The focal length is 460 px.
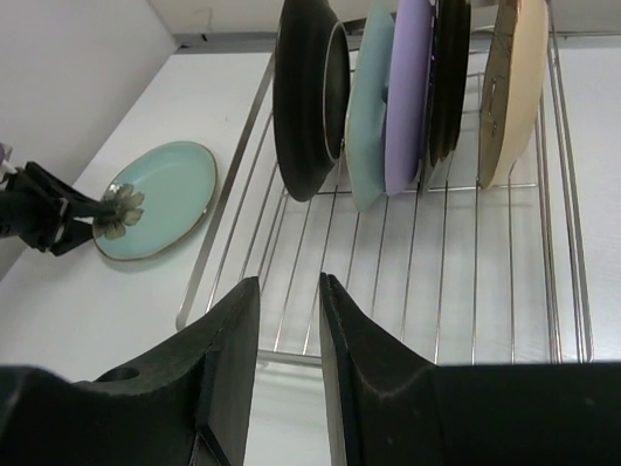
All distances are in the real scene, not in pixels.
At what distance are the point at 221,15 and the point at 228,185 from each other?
0.390 metres

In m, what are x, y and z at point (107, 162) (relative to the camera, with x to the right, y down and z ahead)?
(-0.333, -0.116, 0.748)

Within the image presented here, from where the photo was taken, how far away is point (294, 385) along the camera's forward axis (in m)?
0.438

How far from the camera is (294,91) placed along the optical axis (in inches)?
14.84

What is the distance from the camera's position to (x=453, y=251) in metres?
0.454

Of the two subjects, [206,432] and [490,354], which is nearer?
[206,432]

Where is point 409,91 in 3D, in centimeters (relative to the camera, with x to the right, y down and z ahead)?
(7.8, -11.0, 36.1)

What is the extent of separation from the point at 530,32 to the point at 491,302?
0.223 m

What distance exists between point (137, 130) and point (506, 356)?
2.151ft

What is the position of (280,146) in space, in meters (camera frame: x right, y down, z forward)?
(-0.026, -0.073, 0.393)

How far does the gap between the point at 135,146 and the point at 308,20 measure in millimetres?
460

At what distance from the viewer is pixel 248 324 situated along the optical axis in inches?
4.90

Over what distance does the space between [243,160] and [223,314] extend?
1.781 feet

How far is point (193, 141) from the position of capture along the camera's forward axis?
2.291ft

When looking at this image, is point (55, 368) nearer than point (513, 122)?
No

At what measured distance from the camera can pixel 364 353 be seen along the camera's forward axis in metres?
0.085

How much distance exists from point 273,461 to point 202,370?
373 mm

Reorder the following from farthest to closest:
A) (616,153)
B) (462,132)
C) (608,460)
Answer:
(462,132), (616,153), (608,460)

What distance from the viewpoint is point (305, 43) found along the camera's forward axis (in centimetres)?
38.1

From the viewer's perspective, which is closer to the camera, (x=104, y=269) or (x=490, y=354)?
(x=490, y=354)

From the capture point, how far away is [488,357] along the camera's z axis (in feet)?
1.279

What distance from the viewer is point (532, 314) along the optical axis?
15.61 inches

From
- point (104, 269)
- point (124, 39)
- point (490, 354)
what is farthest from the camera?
point (124, 39)
